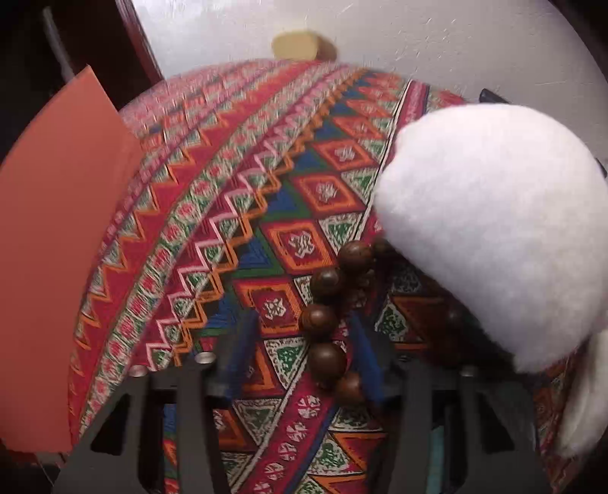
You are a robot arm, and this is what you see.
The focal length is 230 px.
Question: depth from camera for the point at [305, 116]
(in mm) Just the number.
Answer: 187

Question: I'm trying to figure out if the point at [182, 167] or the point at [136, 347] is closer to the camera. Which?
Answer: point at [136, 347]

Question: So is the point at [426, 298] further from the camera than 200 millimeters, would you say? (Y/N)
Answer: N

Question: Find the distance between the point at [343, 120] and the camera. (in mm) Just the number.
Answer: 180

